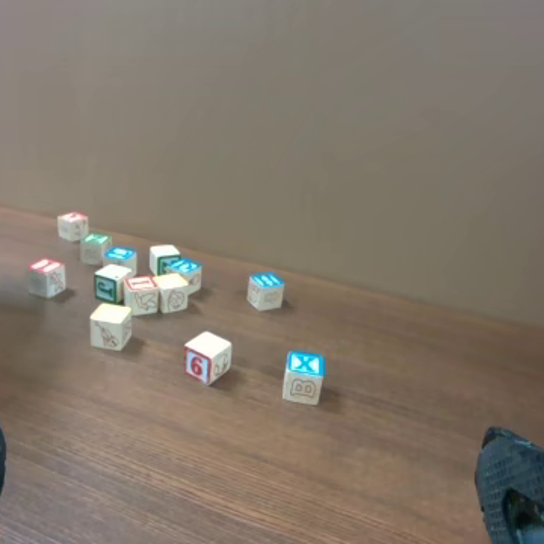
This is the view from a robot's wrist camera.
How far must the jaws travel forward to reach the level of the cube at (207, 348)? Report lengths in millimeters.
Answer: approximately 277 millimeters
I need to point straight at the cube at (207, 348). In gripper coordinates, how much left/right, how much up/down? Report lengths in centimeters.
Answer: left: 3.0 centimeters, then down: 16.0 centimeters
